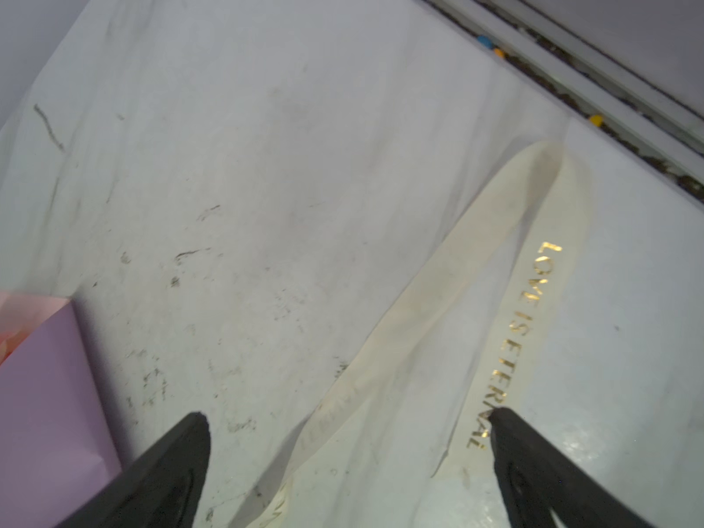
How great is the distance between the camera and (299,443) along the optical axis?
0.636 ft

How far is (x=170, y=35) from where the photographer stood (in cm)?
24.8

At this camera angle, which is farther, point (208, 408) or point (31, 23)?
point (31, 23)

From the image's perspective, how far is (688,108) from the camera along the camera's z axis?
16.2 centimetres

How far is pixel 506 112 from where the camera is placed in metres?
0.177

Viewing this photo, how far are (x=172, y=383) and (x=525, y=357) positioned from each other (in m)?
0.240

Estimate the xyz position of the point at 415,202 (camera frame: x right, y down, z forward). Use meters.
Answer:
(0.040, -0.037, 0.187)

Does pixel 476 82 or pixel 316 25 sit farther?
pixel 316 25

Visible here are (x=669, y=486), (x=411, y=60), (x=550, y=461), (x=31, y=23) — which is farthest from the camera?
(x=31, y=23)

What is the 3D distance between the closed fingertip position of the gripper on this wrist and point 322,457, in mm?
116

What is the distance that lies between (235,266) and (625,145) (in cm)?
25.1

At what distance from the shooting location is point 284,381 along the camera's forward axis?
19.9 cm

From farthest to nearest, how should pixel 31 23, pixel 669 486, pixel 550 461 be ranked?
pixel 31 23 > pixel 669 486 > pixel 550 461

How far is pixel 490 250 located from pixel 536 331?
0.047m

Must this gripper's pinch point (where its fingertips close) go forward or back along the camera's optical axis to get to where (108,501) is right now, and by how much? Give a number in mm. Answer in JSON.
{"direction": "back", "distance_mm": 34}

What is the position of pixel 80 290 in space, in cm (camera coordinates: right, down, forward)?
(-23.6, 2.1, 25.2)

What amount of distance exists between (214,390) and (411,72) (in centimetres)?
24.6

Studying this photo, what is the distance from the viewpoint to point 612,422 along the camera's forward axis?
15.4 cm

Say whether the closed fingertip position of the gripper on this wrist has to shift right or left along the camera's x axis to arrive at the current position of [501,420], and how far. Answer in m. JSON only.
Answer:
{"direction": "right", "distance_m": 0.047}

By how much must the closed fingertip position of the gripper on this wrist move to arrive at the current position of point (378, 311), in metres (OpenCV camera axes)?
(0.020, -0.020, 0.092)

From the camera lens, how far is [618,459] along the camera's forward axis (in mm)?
153

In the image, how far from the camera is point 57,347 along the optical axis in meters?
0.226

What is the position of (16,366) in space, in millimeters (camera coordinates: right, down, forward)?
(-238, 68, 206)

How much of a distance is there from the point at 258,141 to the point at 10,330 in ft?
0.955

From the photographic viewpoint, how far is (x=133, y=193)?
0.245 meters

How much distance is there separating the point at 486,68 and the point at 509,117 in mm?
33
